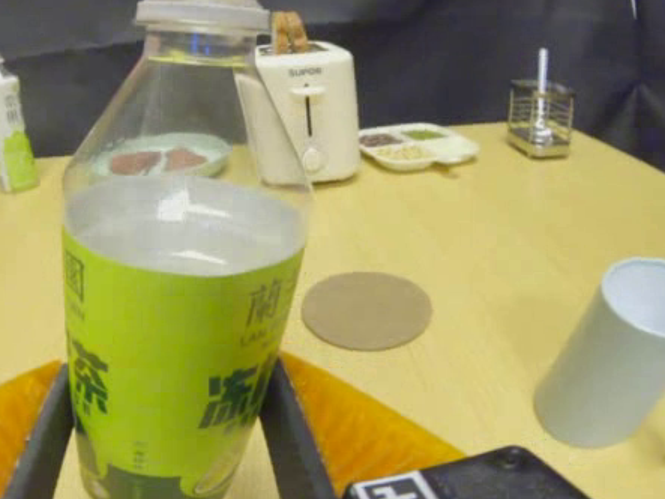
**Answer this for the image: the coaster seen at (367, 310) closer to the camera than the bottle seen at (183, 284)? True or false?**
false

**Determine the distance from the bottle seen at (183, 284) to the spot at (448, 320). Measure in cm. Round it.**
It comes to 29 cm.

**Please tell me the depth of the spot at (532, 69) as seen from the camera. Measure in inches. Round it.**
That's 36 in.

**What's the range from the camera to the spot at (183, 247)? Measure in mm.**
Roughly 94 mm.

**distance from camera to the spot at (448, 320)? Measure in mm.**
I'd estimate 351 mm.

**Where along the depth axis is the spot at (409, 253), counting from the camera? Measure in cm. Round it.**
Depth: 44 cm.

